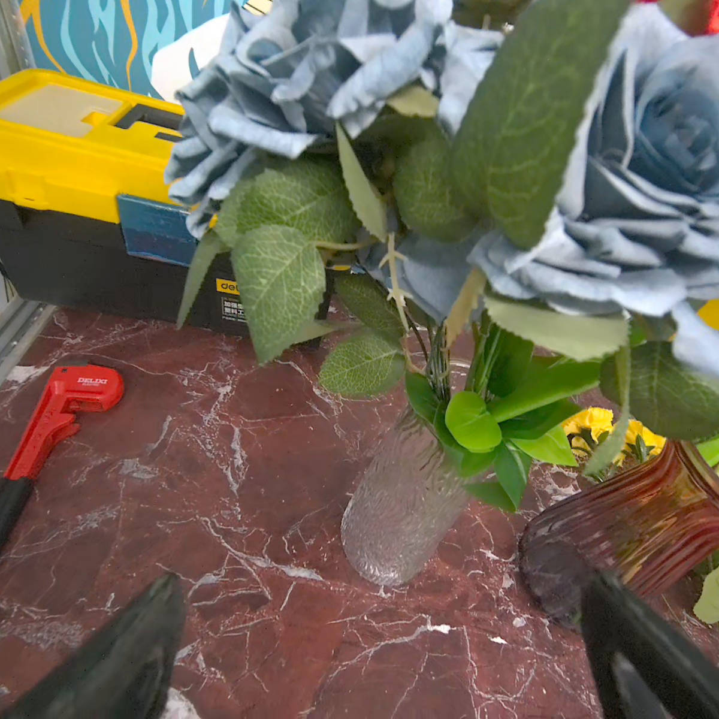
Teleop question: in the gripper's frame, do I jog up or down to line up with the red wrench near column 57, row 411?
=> It's down.
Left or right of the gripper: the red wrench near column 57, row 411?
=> Left, I think.
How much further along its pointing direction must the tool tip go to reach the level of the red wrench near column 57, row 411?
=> Something like 23.5 cm.
